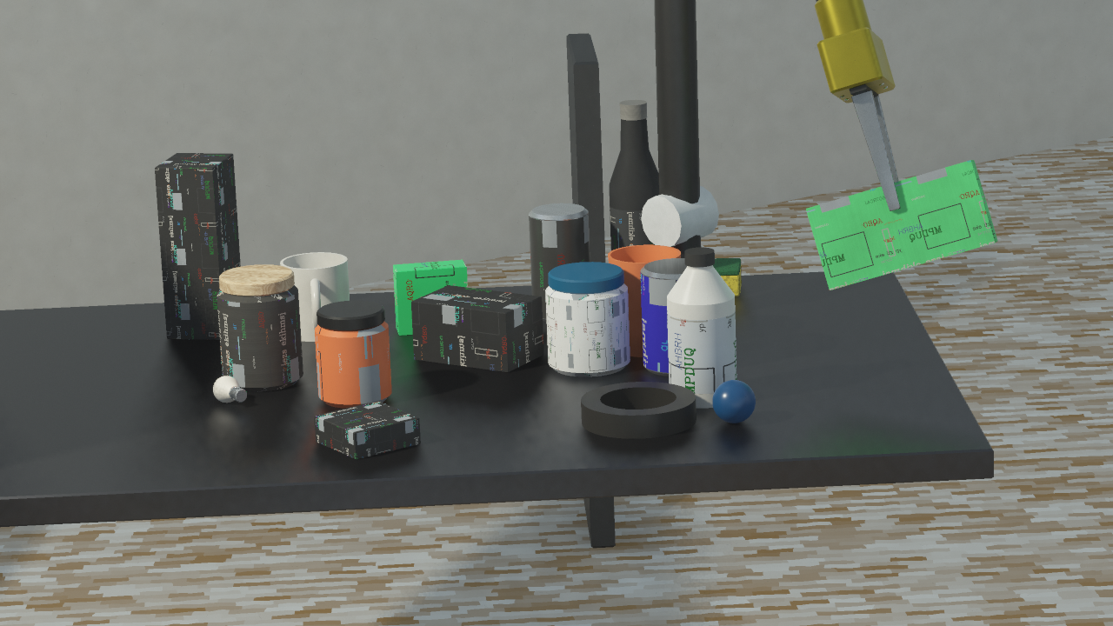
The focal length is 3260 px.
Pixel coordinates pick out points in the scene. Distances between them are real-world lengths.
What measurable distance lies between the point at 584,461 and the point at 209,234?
634mm

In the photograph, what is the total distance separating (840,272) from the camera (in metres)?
3.355

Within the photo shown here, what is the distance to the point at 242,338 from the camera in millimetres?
3377

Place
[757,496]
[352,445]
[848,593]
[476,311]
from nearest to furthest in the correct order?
[352,445]
[476,311]
[848,593]
[757,496]

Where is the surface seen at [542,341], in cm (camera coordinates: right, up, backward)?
(-1.5, -3.0, -348.0)

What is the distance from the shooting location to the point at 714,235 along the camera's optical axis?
7260 millimetres

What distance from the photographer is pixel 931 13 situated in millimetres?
7669

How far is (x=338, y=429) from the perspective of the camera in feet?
10.422

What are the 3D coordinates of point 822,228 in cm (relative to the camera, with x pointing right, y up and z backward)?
(27.3, 8.7, -335.7)

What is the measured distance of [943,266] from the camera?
22.715ft

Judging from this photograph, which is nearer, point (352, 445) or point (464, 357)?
point (352, 445)

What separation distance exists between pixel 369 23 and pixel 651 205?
3358 millimetres

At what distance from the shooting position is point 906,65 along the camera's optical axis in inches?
301.56

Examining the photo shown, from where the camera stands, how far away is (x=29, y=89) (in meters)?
6.445

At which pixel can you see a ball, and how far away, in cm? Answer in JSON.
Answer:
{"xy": [734, 401], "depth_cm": 320.4}

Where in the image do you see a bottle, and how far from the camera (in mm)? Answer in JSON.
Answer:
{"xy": [701, 328], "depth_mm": 3258}

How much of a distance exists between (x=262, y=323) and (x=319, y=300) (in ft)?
0.540

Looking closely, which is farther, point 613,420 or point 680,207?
point 680,207

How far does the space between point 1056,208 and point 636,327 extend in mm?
4073
